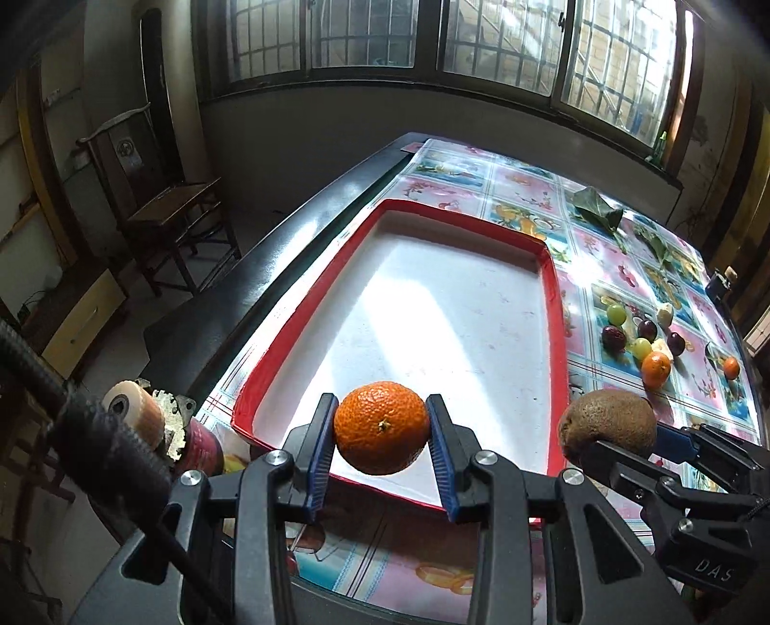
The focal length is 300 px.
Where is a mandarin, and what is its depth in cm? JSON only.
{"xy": [380, 421], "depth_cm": 9.8}
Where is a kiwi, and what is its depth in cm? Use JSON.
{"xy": [621, 417], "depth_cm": 10.1}
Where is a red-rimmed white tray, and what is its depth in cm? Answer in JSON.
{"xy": [431, 300], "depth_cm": 26.4}
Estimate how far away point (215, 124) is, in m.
1.287
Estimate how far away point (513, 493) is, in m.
0.064
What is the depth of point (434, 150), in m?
0.535
